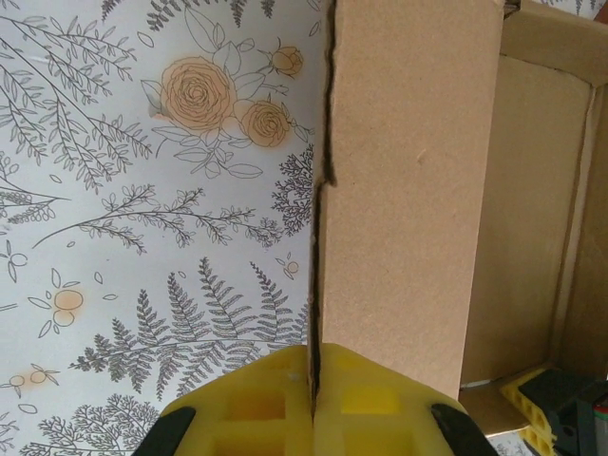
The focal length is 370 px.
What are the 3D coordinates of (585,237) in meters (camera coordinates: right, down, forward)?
(0.217, 0.007, 0.286)

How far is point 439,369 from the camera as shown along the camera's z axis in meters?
0.179

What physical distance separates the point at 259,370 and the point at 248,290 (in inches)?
6.09

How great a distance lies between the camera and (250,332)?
23.4cm

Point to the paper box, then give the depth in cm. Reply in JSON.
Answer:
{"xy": [408, 190], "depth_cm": 16.0}

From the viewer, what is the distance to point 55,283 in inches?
7.47

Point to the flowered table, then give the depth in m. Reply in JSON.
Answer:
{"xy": [142, 190], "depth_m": 0.199}

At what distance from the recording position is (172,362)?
0.716 ft

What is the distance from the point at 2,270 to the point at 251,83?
161 millimetres

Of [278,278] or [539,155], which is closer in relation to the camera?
[278,278]

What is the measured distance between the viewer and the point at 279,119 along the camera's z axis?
0.730 feet

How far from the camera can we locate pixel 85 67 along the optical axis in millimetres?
182

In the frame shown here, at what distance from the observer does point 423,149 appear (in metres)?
0.159

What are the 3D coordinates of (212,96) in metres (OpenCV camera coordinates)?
(-0.053, -0.074, 0.206)

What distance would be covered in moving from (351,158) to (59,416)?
0.678 ft

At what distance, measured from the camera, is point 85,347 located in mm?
199

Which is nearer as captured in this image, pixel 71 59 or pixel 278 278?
pixel 71 59

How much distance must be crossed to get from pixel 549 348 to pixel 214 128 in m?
0.316

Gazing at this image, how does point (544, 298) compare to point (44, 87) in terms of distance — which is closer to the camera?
point (44, 87)
